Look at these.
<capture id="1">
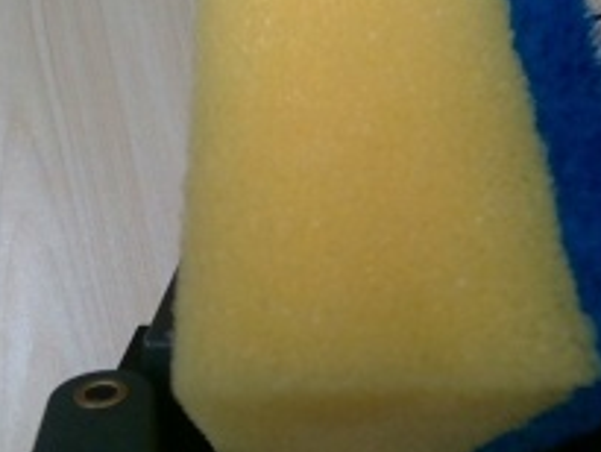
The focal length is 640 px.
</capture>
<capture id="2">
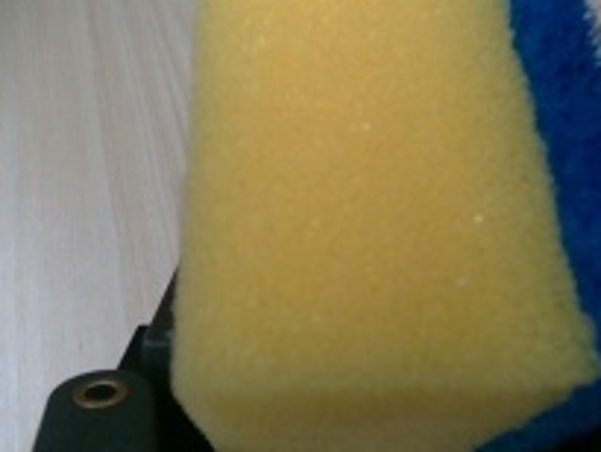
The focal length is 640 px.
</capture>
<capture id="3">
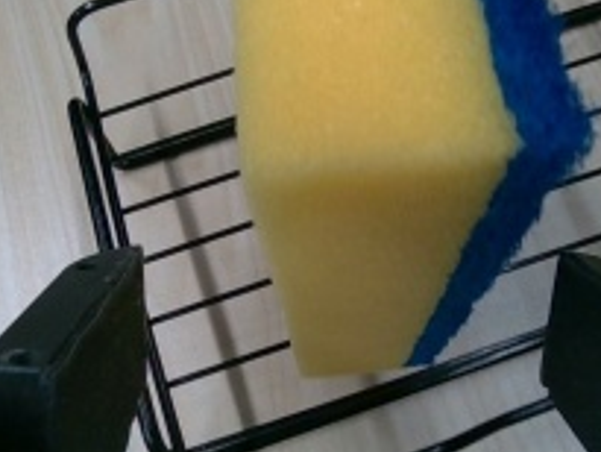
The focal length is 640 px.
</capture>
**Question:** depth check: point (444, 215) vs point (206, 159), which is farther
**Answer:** point (206, 159)

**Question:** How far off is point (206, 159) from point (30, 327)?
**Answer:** roughly 15.7 cm

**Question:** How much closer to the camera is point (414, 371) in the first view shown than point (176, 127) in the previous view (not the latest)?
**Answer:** 22.2 cm

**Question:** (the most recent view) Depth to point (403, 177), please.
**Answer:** roughly 6.4 cm

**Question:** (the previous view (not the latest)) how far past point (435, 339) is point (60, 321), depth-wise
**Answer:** roughly 18.0 cm

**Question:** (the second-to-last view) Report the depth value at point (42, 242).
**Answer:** roughly 24.3 cm

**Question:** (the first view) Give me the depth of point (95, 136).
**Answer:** roughly 21.7 cm

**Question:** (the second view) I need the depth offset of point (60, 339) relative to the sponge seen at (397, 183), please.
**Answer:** roughly 17.3 cm

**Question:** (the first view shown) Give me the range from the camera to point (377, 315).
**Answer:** roughly 4.9 cm

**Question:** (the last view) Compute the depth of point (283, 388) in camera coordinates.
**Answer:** roughly 19.3 cm

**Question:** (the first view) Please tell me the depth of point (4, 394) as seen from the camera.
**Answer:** roughly 17.9 cm

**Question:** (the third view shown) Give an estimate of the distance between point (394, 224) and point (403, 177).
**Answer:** roughly 1.1 cm

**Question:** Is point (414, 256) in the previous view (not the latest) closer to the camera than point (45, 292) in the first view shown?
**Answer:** yep

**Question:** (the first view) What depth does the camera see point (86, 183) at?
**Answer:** roughly 20.9 cm

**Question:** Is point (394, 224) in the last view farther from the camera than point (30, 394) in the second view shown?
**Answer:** nope

